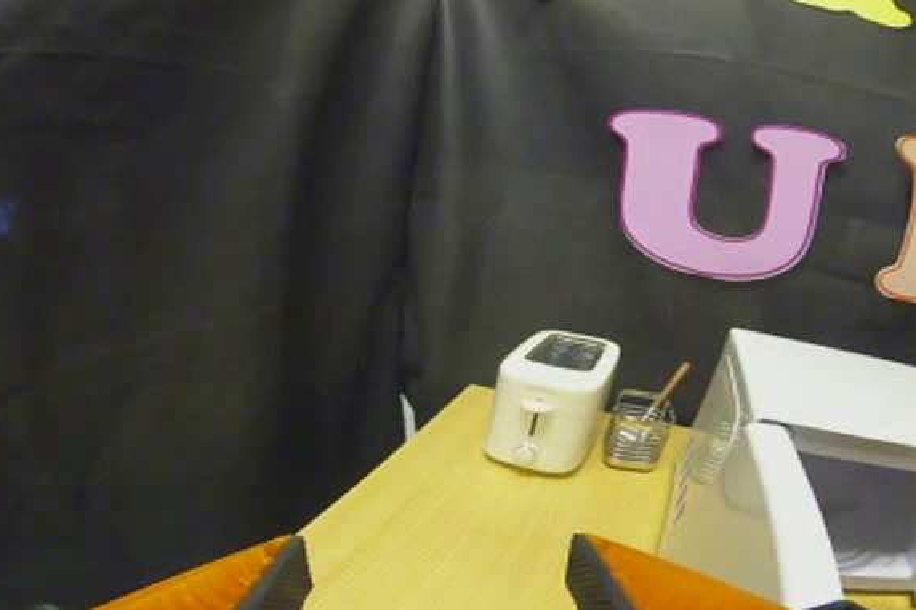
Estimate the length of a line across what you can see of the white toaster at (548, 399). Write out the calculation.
Real size ≈ 13.5 cm
Opposite edges: (493, 386), (601, 413)
Size in pixels = √((601 − 493)² + (413 − 386)²) = 111 px
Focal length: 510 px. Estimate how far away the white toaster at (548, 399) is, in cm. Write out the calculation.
Depth = focal length × real size ÷ size in pixels = 510 × 13.5 ÷ 111 = 62.0 cm
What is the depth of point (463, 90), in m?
0.746
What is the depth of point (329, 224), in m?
0.705
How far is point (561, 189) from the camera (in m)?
0.728
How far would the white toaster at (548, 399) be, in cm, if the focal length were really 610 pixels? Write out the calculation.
Depth = focal length × real size ÷ size in pixels = 610 × 13.5 ÷ 111 = 74.2 cm
